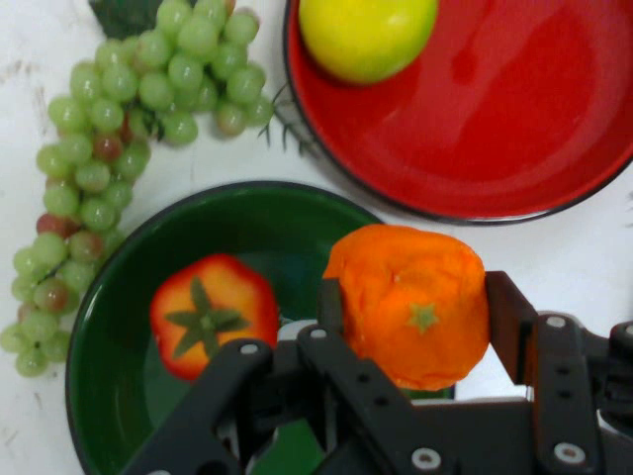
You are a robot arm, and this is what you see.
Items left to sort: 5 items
Which of the two, the orange fruit at (413, 302) or the tomato at (213, 316), is further from the camera?
the tomato
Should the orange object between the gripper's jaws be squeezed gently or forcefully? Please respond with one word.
Gently
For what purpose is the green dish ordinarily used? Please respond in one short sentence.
It is ordinarily used for holding or serving food.
In this picture, how far from the camera is the green plate at (119, 328)?
36.4 cm
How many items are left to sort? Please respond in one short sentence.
There are 5 items left to sort.
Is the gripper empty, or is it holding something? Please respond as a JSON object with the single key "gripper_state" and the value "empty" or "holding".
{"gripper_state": "holding"}
